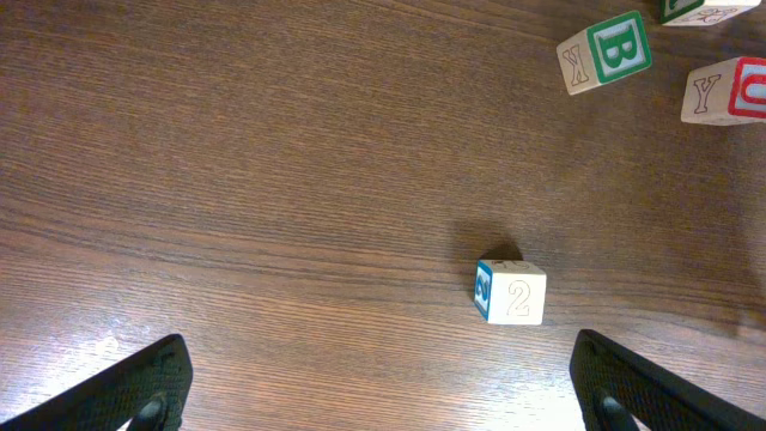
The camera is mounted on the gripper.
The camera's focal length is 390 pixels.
Q: Suppose this photo were printed on window glass so it reads correctly from indoors. Seen from indoors, is the number block at [509, 291] to the left or right of the pale block at [724, 96]?
A: left
Q: If this photo is mirrored horizontally, which side of the pale block at [724, 96] will the number block at [509, 291] be on, right or left?
A: right
